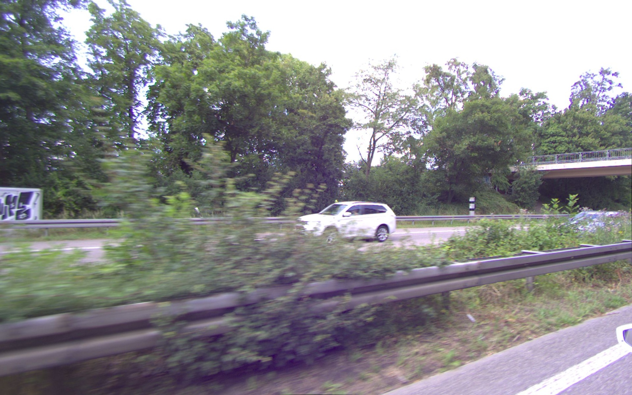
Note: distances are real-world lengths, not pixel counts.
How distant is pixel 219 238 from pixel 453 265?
8.51 feet

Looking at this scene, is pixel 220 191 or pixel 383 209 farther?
pixel 383 209

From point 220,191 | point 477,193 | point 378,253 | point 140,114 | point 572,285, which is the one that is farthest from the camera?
point 477,193

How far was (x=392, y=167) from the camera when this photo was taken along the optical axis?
111 ft

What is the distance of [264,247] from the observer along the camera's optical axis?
307 cm

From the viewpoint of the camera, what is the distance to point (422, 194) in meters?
30.3

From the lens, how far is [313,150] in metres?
22.1

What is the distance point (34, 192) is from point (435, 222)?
2281cm

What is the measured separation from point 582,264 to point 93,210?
18837mm

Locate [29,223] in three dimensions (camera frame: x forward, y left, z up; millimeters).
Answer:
(12634, 11256, -874)

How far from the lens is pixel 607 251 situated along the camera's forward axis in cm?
593

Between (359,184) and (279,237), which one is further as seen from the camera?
(359,184)

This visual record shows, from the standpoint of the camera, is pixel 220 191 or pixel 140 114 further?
pixel 140 114

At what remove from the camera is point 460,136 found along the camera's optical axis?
25.9m

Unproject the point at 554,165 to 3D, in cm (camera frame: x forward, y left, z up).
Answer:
(3543, -2579, 361)

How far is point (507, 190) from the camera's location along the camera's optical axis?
3834cm

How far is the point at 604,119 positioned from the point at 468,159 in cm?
2586

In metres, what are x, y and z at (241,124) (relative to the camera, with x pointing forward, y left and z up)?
(17.25, 4.10, 3.83)

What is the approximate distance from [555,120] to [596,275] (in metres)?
47.2

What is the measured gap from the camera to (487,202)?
32.9m

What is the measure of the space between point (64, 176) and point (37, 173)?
1.03m

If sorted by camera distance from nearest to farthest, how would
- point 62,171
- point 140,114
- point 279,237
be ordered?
point 279,237 < point 62,171 < point 140,114

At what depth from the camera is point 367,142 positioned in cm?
2541
